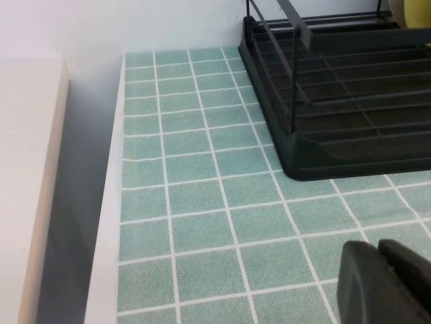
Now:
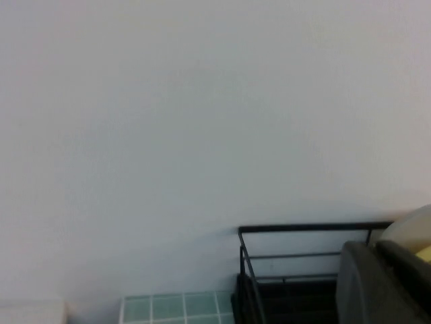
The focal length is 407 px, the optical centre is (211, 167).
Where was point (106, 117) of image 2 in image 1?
out of view
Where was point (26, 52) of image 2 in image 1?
out of view
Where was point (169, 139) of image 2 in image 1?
out of view
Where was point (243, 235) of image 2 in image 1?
out of view
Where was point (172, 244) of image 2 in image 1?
out of view
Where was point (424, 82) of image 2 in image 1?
out of view
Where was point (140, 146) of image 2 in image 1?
out of view
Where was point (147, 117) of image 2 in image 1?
out of view
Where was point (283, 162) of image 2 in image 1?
out of view
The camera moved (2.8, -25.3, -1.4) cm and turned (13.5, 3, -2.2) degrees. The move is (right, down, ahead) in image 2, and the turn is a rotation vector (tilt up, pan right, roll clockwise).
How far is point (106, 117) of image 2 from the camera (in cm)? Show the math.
Same point in image 1: out of view, so can't triangulate
Depth by eye ≈ 46.2 cm
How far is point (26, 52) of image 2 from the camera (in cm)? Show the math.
Same point in image 1: out of view, so can't triangulate
Depth by eye ≈ 41.8 cm
